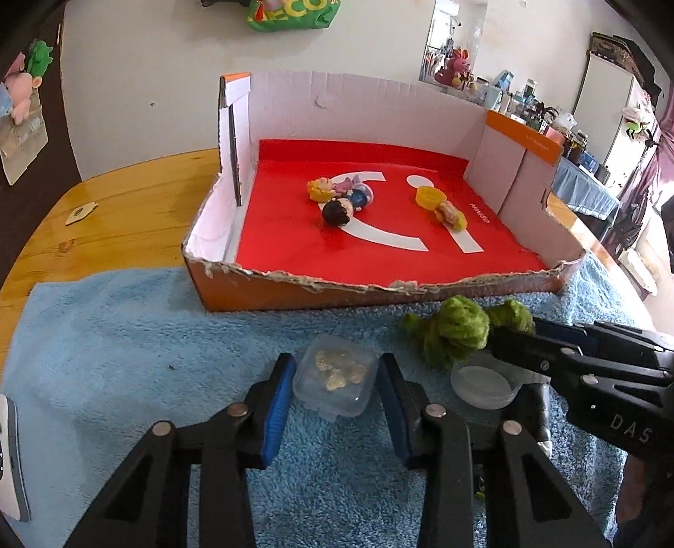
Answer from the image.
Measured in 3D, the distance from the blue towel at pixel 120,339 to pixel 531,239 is 34.0cm.
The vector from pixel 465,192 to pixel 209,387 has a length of 31.3cm.
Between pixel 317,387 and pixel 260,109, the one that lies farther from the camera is pixel 260,109.
